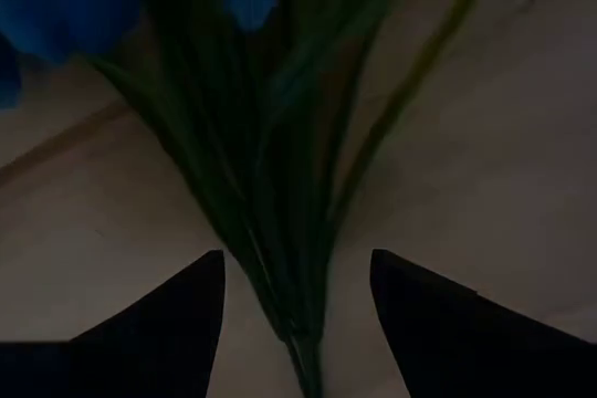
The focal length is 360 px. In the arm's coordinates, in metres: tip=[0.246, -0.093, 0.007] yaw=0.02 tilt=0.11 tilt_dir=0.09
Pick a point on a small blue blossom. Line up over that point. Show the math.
Small blue blossom: at (53, 28)
Going straight down, the gripper lands at: (293, 250)
Error right in the image ≈ -0.053 m
Error up in the image ≈ 0.064 m
Image right, in the arm's axes = (cos(yaw), sin(yaw)) = (cos(0.02), sin(0.02)) = (1.000, 0.020)
Image up, in the arm's axes = (-sin(yaw), cos(yaw)) = (-0.020, 1.000)
Move = error right × image right + error up × image up = -0.053 × (1.000, 0.020) + 0.064 × (-0.020, 1.000) = (-0.054, 0.063) m
Goal = tip + move = (0.246, -0.093) + (-0.054, 0.063) = (0.192, -0.030) m
Length of the move = √((-0.054)² + 0.063²) = 0.083 m
Already lined up (within 0.02 m)? 0.083 ≥ 0.02, so no
